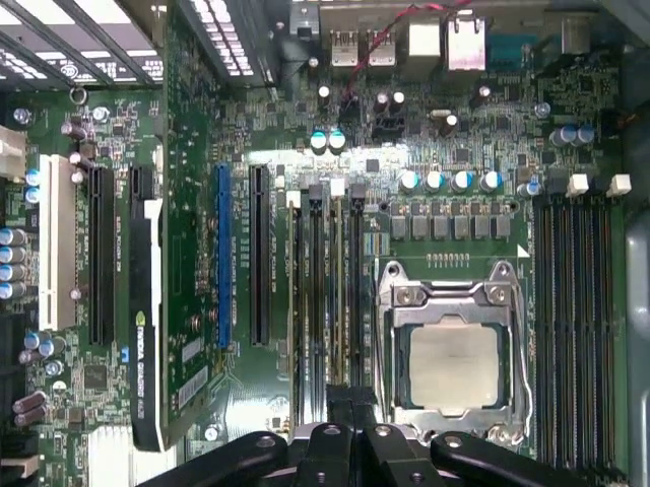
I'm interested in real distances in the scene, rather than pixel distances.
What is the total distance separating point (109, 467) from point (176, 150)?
0.525 feet

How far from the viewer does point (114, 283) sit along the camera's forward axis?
8.14 inches

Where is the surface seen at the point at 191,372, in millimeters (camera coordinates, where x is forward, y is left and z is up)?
(157, 52, -48)

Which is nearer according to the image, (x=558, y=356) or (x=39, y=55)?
(x=39, y=55)

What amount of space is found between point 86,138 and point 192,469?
0.18 metres

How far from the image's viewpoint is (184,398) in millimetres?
150

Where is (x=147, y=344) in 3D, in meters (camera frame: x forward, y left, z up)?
(0.137, 0.060, -0.032)

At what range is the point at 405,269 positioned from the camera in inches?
8.06

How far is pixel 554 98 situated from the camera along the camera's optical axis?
0.21 metres

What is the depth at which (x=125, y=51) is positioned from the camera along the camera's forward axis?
17.3cm

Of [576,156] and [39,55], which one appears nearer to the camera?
[39,55]

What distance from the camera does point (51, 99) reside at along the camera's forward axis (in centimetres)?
20.9

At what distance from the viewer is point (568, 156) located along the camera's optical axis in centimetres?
20.5

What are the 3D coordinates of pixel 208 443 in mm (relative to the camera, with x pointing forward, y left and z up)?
(205, 59, -100)

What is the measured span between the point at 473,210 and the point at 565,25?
92 mm

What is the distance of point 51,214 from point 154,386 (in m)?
0.12

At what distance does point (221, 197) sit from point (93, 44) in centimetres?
8.3

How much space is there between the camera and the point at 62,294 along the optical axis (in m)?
0.20

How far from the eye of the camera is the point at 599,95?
0.675 feet

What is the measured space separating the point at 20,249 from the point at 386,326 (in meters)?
0.19
